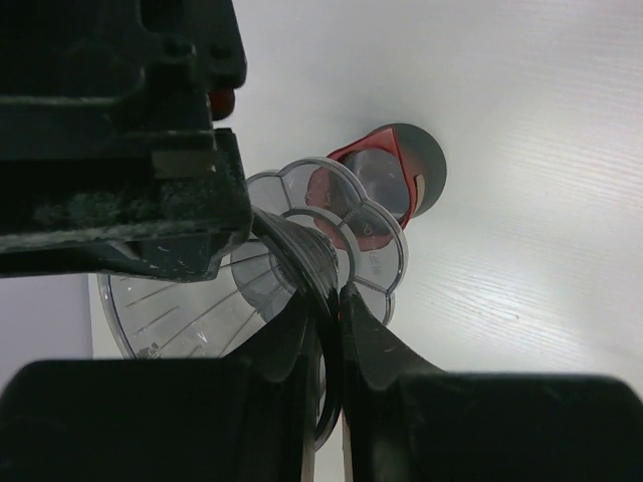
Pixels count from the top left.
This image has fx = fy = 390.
1. Relative to the camera, is the spot at pixel (x=60, y=322) nearer than the spot at pixel (x=182, y=293)?
No
2. how about the spot at pixel (x=294, y=103), is it farther than 25 centimetres from the camera
Yes
3. is the spot at pixel (x=245, y=256) closer than 30 centimetres to the camera
Yes
4. How much extra distance from the camera does the spot at pixel (x=294, y=201) have compared with the spot at pixel (x=387, y=348)? Tell me briefly.
Roughly 9.2 centimetres.
5. What's the depth to the spot at pixel (x=530, y=192)? Answer in a sentence.
The spot at pixel (x=530, y=192) sits about 33.9 centimetres away.
6. Using depth, how far is the spot at pixel (x=294, y=103) from the spot at pixel (x=294, y=201)? Answer in a sentence.
I'd say 25.0 centimetres.
